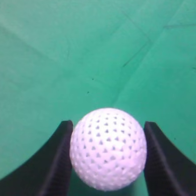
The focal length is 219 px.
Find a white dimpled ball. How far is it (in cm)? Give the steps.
Position in the image: (109, 149)
Opposite edges: (70, 149), (146, 149)
Apparent span = 146 − 70 = 76 px
Actual span ≈ 3.5 cm
Distance = focal length × actual span ÷ apparent span = 219 × 3.5 ÷ 76 = 10.1 cm
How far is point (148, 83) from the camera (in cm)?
17.6
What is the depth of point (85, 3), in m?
0.169
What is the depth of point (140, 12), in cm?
17.4
